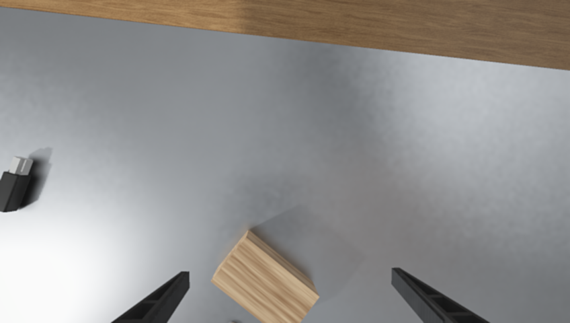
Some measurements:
To center on the plug, the arm must translate left.
Moving straight along its axis, the tool tip reaches the level of the plug after 0.10 m.
Depth aside, aligning with the block needs a move of 0.02 m left and 0.05 m down.
Pixel (357, 304) is located 0.17 m from the end effector's fingertips.
The forward distance from the fingertips along the approach axis to pixel (123, 87) is 0.13 m.
